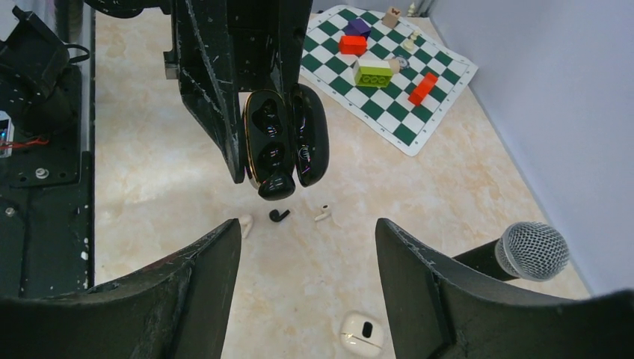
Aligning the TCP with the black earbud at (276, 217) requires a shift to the left.
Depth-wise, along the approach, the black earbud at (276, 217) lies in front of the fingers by 17.3 centimeters.
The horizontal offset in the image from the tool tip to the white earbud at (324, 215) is 1.6 centimeters to the right.
